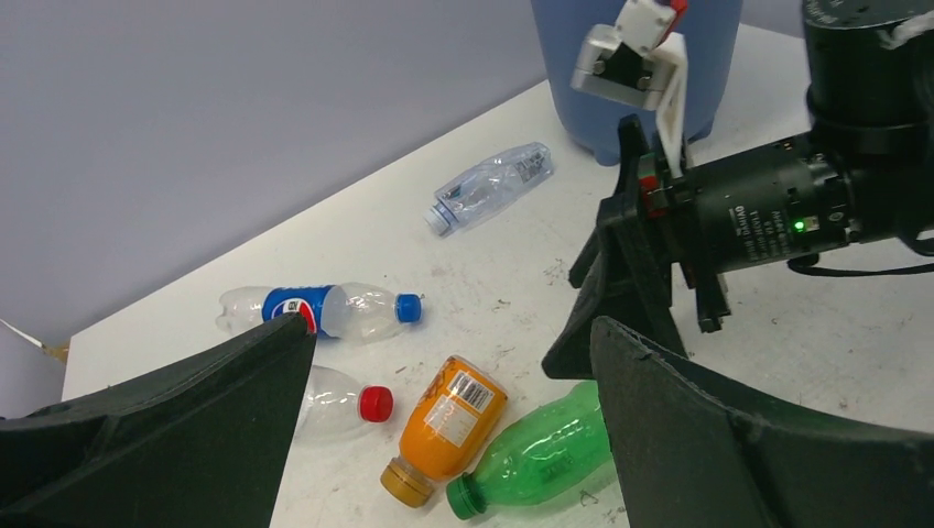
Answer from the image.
The left-right offset of the green bottle at (550, 450) with respect to the end effector is 68 mm to the right.
In the left-right direction, the green cap at (468, 505) is displaced from the claw by 8 mm to the right.
From the fingertips, the distance to the blue-labelled bottle at (351, 310) comes to 375 mm.
From the end effector fingertips to the orange bottle at (462, 404) it is 242 mm.
